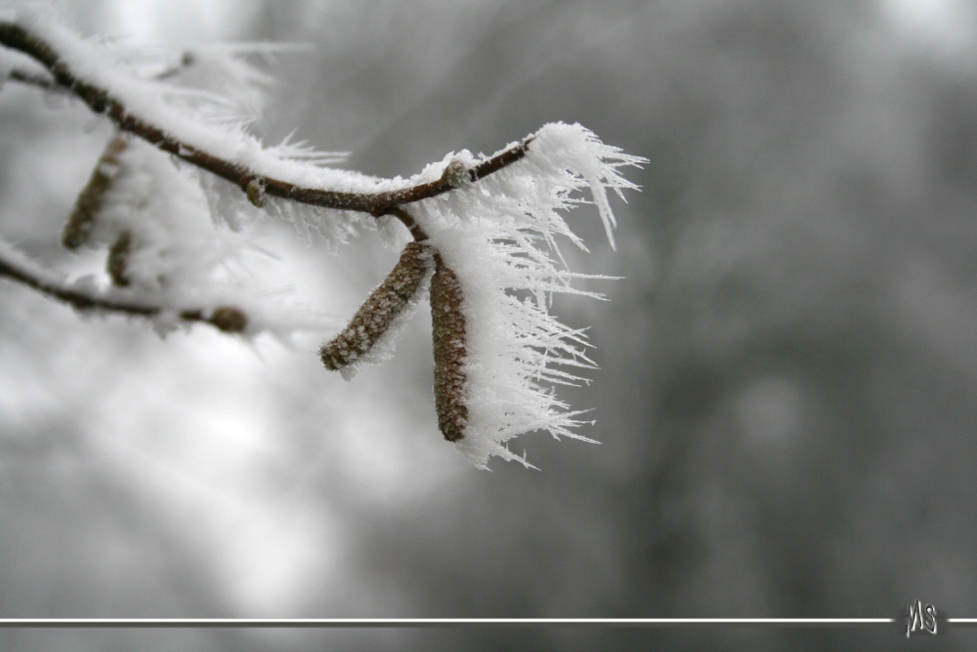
Camera-to-point (177,263) range? (in m) -> 0.100 meters
Camera distance of point (184,187)? (in m) -> 0.112 meters
How far are the brown catkin at pixel (448,350) and point (177,263) from each other? (in m) -> 0.037 meters
Can you tell if the brown catkin at pixel (448,350) is more than 0.07 meters away from the camera? -> yes
Please give distance of point (212,54) from point (293,187). (in m) -> 0.051 meters
From where this photo was taken, how far away is point (212,54)? (in m) -> 0.135 meters
Does point (293,187) fall at a range of less than 0.046 meters from the camera? -> no
